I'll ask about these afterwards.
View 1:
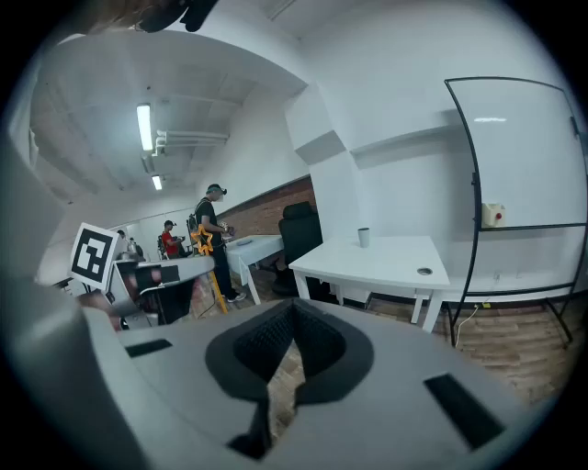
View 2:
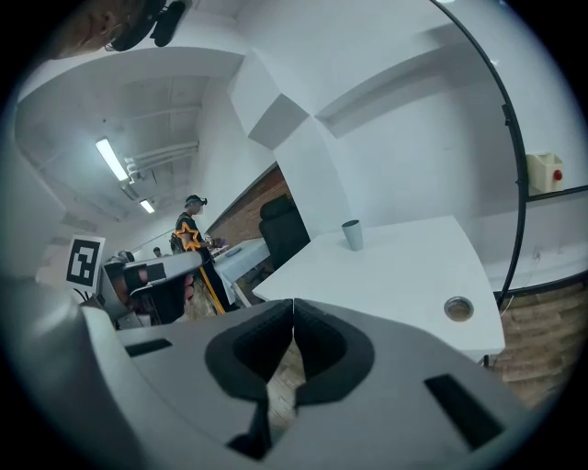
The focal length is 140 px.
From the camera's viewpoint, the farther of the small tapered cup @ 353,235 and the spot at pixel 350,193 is the spot at pixel 350,193.
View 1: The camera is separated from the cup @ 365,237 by 0.82 metres.
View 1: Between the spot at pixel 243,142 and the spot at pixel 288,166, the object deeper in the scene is the spot at pixel 243,142.
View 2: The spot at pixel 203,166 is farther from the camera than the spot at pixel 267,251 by 0.65 metres.
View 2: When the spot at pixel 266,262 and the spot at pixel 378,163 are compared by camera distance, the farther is the spot at pixel 266,262.
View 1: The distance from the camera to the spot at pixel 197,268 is 0.17 metres.
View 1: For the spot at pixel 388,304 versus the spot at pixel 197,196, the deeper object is the spot at pixel 197,196.
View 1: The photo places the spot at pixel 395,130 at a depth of 0.70 metres.
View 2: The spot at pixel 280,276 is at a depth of 0.63 metres.
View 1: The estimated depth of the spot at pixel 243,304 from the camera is 1.69 metres.
